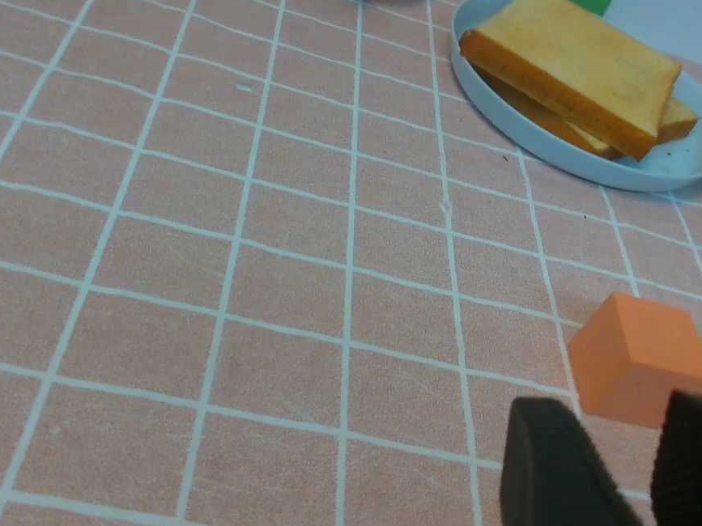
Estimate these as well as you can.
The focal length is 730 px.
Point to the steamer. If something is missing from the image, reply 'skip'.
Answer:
skip
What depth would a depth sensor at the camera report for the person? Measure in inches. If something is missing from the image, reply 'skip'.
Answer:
skip
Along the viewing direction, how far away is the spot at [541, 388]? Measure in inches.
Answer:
11.1 in
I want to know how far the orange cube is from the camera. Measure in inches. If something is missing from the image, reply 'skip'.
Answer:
10.3 in
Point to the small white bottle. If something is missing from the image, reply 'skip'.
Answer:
skip
